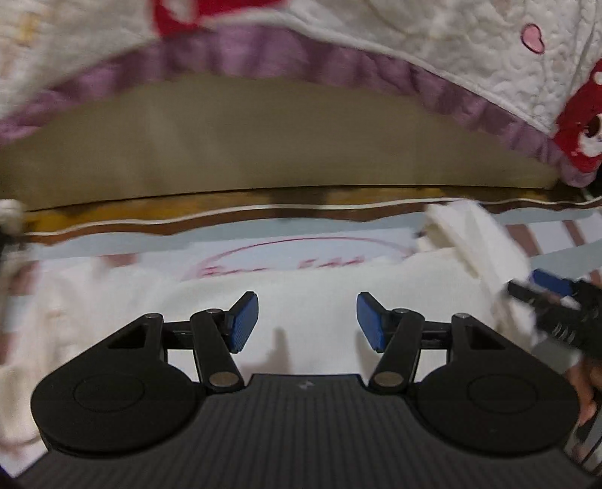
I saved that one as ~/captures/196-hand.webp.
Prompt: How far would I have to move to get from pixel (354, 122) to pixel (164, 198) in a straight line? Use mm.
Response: 289

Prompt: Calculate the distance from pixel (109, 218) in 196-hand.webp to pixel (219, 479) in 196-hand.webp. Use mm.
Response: 436

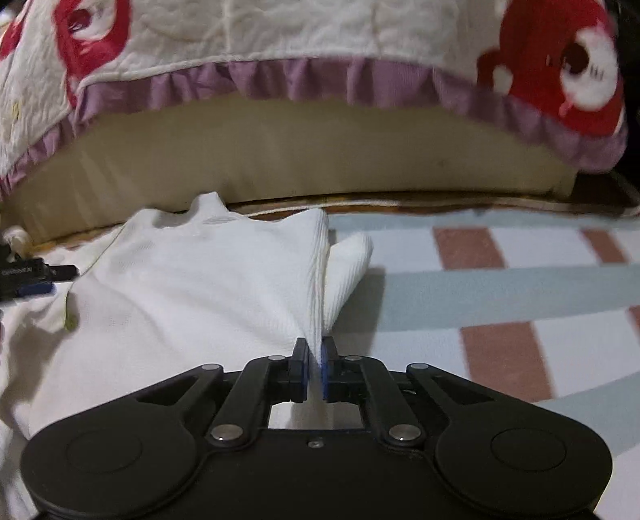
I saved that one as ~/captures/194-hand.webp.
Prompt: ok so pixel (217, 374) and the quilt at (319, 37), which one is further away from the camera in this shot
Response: quilt at (319, 37)

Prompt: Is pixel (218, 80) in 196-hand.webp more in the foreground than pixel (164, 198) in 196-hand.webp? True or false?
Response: True.

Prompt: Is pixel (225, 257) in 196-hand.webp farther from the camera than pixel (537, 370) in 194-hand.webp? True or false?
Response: True.

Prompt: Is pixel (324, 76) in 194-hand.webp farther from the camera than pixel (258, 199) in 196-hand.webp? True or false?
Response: False.

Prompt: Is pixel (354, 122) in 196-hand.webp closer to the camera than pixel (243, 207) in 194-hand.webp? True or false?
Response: True.

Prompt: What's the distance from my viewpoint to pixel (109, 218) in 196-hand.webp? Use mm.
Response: 353

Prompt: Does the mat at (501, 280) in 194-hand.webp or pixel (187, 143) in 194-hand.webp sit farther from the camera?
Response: pixel (187, 143) in 194-hand.webp

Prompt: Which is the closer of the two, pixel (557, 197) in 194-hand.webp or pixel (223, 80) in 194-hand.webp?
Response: pixel (223, 80) in 194-hand.webp

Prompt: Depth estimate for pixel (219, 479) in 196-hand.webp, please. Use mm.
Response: 34

